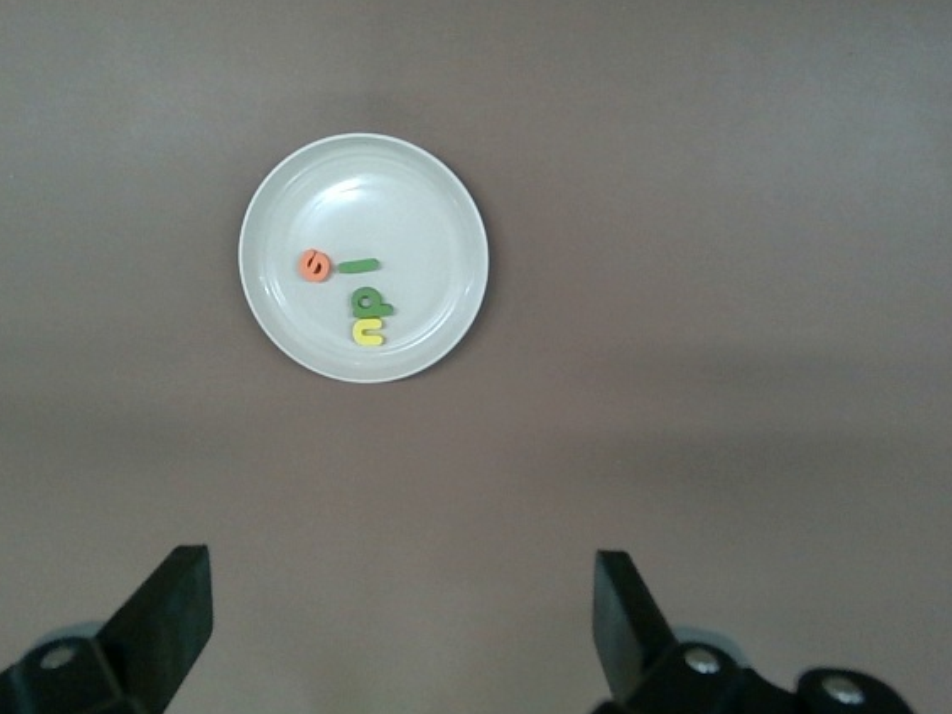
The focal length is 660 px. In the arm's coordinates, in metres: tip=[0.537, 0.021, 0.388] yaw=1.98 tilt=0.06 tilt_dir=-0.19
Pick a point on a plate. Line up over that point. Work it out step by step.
Plate: pixel (358, 196)
Going straight down, the gripper lands at: (449, 323)
Error right in the image ≈ -0.073 m
Error up in the image ≈ 0.104 m
Image right, in the arm's axes = (cos(yaw), sin(yaw)) = (cos(1.98), sin(1.98)) = (-0.398, 0.917)
Image up, in the arm's axes = (-sin(yaw), cos(yaw)) = (-0.917, -0.398)
Move = error right · image right + error up · image up = -0.073 · (-0.398, 0.917) + 0.104 · (-0.917, -0.398) = (-0.066, -0.108) m
Target = tip + move = (0.537, 0.021) + (-0.066, -0.108) = (0.471, -0.087) m
Length of the move = √((-0.066)² + (-0.108)²) = 0.127 m
Lined up before the move (within 0.02 m)? 0.127 ≥ 0.02, so no
